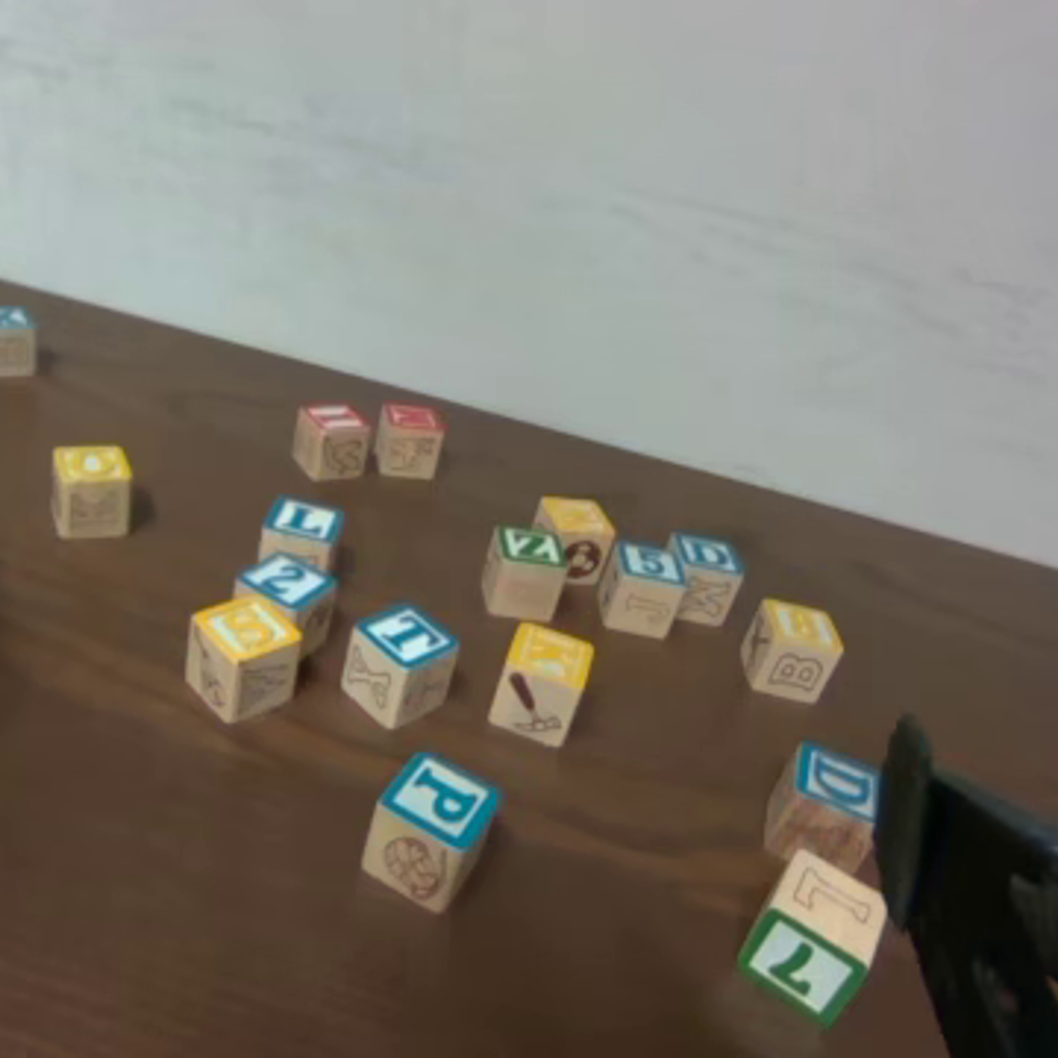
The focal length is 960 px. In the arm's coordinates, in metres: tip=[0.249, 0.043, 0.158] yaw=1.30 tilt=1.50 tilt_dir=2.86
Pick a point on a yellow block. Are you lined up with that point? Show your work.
Yellow block: at (556, 656)
Going straight down, the gripper lands: below the picture
Gap right in the picture ≈ 0.084 m
Gap up in the picture ≈ 0.228 m
Picture right, in the arm's axes = (cos(yaw), sin(yaw)) = (cos(1.30), sin(1.30)) = (0.267, 0.964)
Picture up, in the arm's axes = (-sin(yaw), cos(yaw)) = (-0.964, 0.267)
Move = gap right × picture right + gap up × picture up = 0.084 × (0.267, 0.964) + 0.228 × (-0.964, 0.267) = (-0.197, 0.142) m
Goal = tip + move = (0.249, 0.043) + (-0.197, 0.142) = (0.052, 0.185) m
Length of the move = √((-0.197)² + 0.142²) = 0.243 m
Lined up (within 0.02 m)? 0.243 ≥ 0.02, so no
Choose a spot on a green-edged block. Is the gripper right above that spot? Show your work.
Green-edged block: at (792, 959)
Going straight down, the gripper lands: below the picture
Gap right in the picture ≈ 0.148 m
Gap up in the picture ≈ 0.121 m
Picture right, in the arm's axes = (cos(yaw), sin(yaw)) = (cos(1.30), sin(1.30)) = (0.267, 0.964)
Picture up, in the arm's axes = (-sin(yaw), cos(yaw)) = (-0.964, 0.267)
Move = gap right × picture right + gap up × picture up = 0.148 × (0.267, 0.964) + 0.121 × (-0.964, 0.267) = (-0.077, 0.175) m
Goal = tip + move = (0.249, 0.043) + (-0.077, 0.175) = (0.172, 0.218) m
Length of the move = √((-0.077)² + 0.175²) = 0.191 m
Lined up (within 0.02 m)? 0.191 ≥ 0.02, so no
